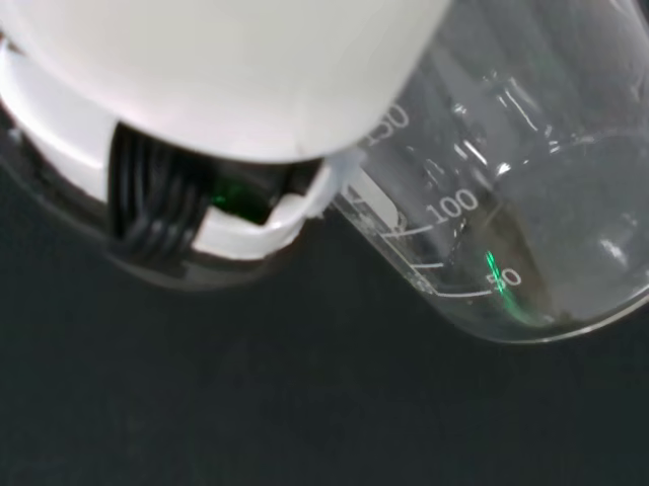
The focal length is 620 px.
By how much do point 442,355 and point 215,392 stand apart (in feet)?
0.337

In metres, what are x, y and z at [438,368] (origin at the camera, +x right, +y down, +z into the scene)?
(0.050, 0.056, 0.280)

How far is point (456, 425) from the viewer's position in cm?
27.6

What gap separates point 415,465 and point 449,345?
0.054 metres

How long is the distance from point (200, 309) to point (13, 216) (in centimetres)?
9.3

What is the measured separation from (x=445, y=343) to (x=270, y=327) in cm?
8.0

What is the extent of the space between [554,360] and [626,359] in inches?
1.32

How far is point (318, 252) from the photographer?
0.939 feet

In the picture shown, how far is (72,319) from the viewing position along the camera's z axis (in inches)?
10.78

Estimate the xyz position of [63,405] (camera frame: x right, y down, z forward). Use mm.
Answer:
(-113, 69, 267)

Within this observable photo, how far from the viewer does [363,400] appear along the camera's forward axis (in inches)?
10.84

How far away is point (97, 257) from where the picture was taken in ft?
0.916

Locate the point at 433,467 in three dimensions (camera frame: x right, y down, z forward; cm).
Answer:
(4.6, 9.8, 27.1)

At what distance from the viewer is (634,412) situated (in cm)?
28.2

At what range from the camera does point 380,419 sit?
274 mm

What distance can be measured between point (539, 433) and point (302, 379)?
0.108 m

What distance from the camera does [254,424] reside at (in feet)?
0.888

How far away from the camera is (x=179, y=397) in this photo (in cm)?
27.1
